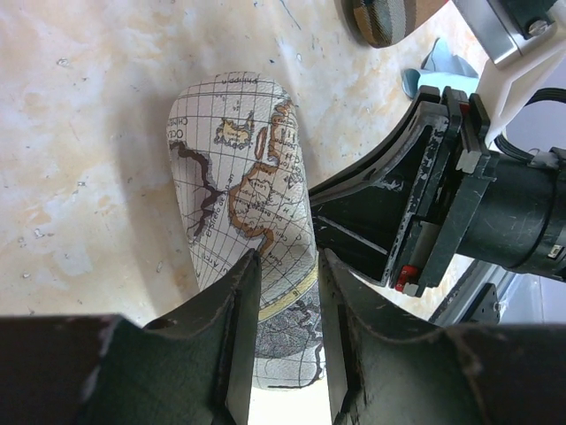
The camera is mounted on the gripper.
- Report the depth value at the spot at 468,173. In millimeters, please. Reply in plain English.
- The spot at 468,173 sits 140 mm from the camera.
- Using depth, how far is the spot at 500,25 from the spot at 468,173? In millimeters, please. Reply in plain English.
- Measured point to point, the spot at 500,25 and the spot at 468,173 are 56 mm apart.
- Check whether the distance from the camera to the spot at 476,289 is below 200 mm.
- No
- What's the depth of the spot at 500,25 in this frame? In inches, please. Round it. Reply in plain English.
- Along the camera's viewing axis, the spot at 500,25 is 5 in out.
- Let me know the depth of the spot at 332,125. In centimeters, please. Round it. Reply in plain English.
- From where the picture was taken, the spot at 332,125 is about 27 cm away.
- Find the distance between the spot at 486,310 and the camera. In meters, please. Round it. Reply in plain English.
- The estimated depth of the spot at 486,310 from the camera is 0.47 m.
